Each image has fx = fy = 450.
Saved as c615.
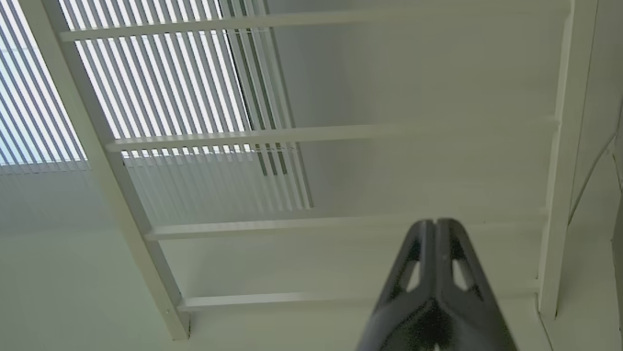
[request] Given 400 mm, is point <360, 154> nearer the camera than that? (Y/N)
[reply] N
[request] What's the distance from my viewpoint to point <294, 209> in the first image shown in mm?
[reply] 1140
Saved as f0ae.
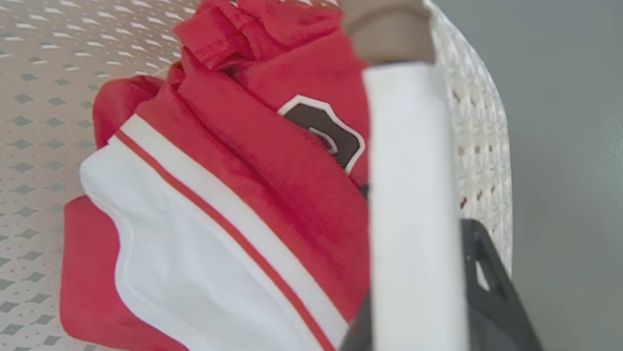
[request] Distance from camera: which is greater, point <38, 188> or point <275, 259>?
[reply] point <38, 188>
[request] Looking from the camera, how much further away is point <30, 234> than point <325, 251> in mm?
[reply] 106
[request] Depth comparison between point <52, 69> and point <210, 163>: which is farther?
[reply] point <52, 69>
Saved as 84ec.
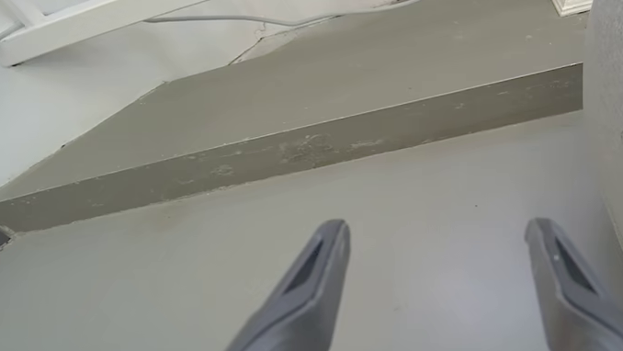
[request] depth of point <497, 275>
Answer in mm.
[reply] 427
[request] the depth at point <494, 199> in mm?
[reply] 495
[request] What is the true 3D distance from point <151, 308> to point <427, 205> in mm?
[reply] 376
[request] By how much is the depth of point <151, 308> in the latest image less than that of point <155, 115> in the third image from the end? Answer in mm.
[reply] 369
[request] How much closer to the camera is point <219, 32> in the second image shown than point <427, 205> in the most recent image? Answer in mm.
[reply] 348
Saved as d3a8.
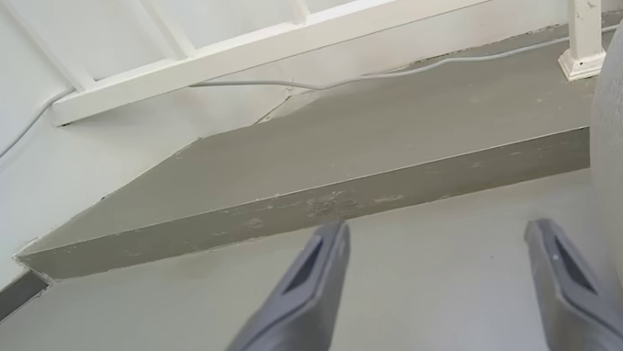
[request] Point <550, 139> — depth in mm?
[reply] 546
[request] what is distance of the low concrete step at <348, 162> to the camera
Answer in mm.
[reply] 690
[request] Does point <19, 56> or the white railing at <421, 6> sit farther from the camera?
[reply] point <19, 56>
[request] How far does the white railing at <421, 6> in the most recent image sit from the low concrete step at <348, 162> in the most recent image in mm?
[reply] 246
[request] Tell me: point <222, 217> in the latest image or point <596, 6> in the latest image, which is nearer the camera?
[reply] point <596, 6> in the latest image
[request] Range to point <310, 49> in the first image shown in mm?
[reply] 948
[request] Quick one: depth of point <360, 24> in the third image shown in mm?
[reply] 788
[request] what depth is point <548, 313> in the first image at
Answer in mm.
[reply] 886
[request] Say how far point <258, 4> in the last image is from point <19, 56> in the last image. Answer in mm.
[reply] 380
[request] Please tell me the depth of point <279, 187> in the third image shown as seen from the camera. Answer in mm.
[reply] 681
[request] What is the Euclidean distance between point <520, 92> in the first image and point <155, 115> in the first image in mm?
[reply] 750
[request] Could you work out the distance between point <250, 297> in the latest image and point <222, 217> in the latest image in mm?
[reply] 145
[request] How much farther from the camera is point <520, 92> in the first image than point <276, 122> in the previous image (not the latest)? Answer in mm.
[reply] 231
